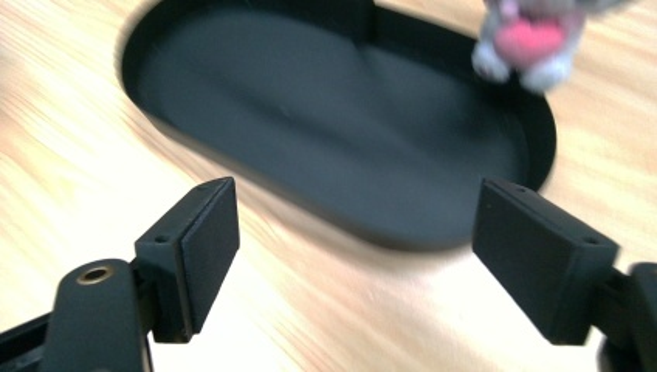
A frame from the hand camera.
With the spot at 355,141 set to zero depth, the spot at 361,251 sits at -3.1 cm.
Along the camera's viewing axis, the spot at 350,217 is 20.2 cm out.
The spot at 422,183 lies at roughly 21.0 cm from the camera.
